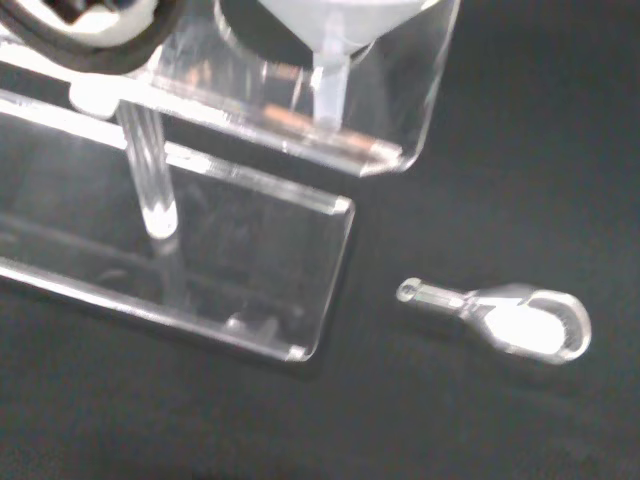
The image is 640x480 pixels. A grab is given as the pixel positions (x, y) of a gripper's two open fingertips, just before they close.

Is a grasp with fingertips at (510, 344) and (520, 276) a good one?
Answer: Yes

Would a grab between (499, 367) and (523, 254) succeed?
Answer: Yes

